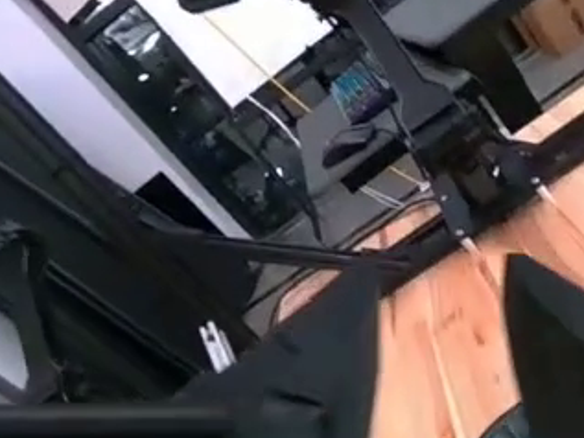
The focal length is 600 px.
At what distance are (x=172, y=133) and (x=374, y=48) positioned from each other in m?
3.312

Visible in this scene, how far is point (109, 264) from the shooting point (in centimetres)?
305.8

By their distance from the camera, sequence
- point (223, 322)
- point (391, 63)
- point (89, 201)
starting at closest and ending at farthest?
point (391, 63) < point (89, 201) < point (223, 322)

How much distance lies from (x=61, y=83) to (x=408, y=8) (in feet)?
8.697

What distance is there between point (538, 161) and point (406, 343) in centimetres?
27.8

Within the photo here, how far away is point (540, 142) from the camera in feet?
2.361

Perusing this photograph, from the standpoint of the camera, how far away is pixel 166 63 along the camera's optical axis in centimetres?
365.1

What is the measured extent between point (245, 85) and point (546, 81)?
163.6 cm

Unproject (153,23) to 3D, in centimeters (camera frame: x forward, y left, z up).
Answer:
(337.7, 74.5, 108.2)

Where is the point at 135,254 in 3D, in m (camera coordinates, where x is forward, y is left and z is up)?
(0.728, 0.175, -0.039)

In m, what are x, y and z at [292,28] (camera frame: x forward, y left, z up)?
(3.232, -0.006, 1.038)

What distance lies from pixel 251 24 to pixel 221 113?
65.8cm

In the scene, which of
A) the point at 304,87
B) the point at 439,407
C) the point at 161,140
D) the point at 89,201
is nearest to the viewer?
the point at 439,407

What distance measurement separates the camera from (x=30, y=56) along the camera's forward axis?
348.5 cm

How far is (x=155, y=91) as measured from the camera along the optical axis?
3.725m

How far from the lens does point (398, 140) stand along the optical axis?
1.034 meters

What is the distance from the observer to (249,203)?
12.921 feet

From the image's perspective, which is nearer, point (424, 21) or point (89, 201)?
point (89, 201)

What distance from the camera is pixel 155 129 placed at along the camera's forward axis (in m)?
3.808

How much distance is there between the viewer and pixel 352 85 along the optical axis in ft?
4.521

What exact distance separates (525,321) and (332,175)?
1007 millimetres

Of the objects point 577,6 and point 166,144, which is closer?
point 577,6

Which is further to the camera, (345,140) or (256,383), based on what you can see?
(345,140)
